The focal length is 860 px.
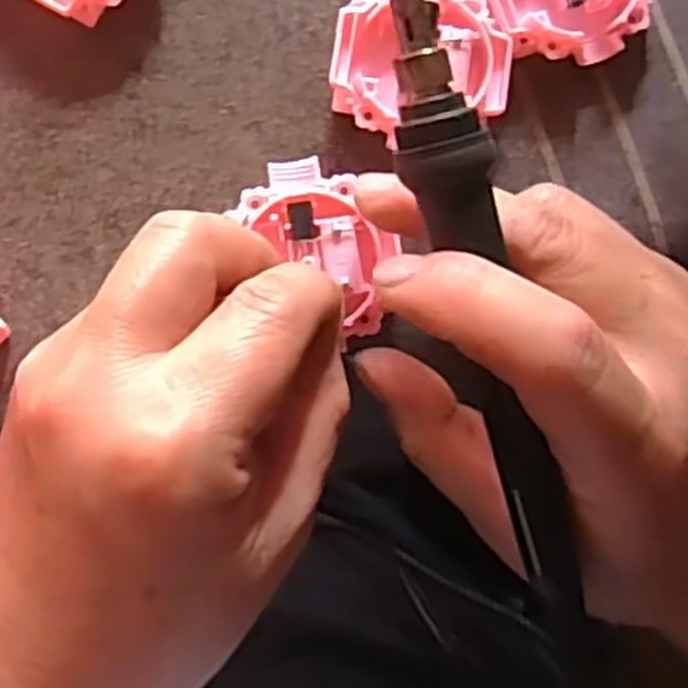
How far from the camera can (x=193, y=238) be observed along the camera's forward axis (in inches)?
7.90

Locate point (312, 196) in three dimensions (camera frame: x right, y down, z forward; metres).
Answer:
(-0.009, -0.044, 0.247)

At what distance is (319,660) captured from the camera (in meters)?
0.355

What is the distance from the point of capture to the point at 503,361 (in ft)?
0.608

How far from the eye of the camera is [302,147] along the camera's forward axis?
0.259 meters

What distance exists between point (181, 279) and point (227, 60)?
0.303 feet

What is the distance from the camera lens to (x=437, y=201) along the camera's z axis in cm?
19.9

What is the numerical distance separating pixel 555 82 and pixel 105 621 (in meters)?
0.193

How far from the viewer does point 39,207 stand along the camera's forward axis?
25.1 centimetres

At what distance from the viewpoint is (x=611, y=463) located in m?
0.201

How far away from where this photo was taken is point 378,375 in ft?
0.791

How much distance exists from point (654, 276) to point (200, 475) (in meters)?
0.122

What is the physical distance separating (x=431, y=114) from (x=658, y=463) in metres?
0.091

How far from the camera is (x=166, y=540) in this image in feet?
0.610

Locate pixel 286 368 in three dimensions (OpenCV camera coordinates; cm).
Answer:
(-1.3, 0.4, 19.7)

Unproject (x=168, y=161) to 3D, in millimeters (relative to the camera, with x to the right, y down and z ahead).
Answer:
(-53, -56, 255)
